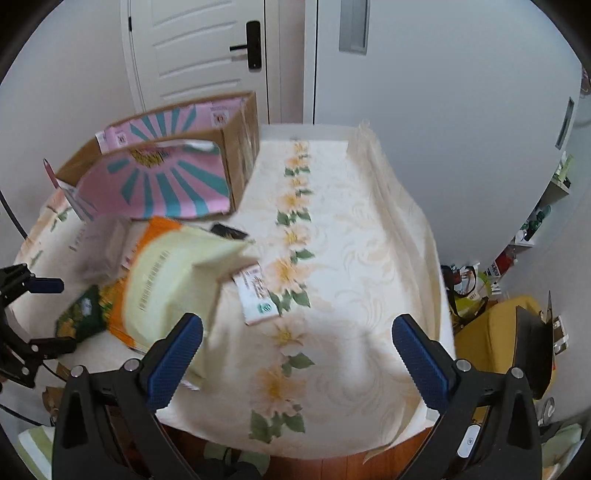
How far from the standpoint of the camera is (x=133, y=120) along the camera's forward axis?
27.9 cm

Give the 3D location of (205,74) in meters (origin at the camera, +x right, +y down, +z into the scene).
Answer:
(-0.456, -0.901, 0.814)

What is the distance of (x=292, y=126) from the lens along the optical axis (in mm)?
333

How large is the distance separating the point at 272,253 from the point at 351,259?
0.073 meters

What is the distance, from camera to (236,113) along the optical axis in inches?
7.72

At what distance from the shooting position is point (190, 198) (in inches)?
8.78

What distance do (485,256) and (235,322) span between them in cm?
92.3

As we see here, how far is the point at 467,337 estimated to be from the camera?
1.872ft

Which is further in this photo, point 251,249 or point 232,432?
point 251,249

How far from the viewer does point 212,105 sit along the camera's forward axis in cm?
27.7

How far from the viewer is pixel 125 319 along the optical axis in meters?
0.121

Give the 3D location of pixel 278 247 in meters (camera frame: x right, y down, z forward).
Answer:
(-0.016, -0.005, 0.215)

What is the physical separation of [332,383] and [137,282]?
0.149 meters

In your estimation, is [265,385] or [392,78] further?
[392,78]

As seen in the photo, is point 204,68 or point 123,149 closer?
point 123,149

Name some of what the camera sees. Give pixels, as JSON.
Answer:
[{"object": "yellow seat", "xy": [490, 336]}]

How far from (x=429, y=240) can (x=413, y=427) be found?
0.481 ft

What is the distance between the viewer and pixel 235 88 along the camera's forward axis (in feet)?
2.933
